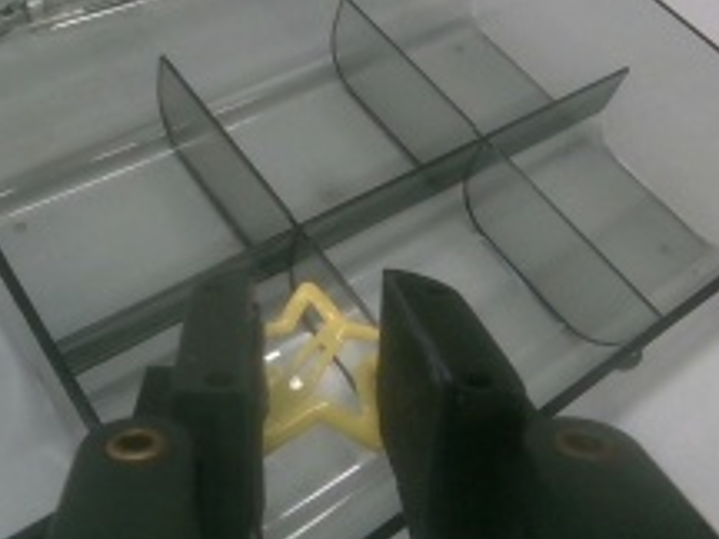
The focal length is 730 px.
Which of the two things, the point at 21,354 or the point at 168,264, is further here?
the point at 168,264

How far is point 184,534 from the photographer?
0.059m

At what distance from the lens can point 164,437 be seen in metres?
0.070

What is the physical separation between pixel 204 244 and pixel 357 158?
54 millimetres

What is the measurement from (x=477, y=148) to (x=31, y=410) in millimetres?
124

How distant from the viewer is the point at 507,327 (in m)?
0.189

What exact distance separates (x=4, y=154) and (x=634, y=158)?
18.1cm

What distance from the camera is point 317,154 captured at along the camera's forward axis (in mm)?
203

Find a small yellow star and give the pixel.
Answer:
(317, 387)

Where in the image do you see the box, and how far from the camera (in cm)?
[44,221], 16.7 cm

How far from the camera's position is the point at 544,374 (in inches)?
7.31

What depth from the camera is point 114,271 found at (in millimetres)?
166

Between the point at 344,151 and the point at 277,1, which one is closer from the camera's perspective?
the point at 344,151

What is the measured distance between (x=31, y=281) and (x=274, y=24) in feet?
0.375

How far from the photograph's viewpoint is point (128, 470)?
2.57 inches

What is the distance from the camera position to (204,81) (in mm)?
206

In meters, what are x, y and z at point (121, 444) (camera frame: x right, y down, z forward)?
(-0.024, 0.017, 0.069)

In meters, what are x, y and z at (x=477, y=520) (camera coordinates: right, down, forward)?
(0.012, 0.027, 0.079)

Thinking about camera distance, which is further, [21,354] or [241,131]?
[241,131]
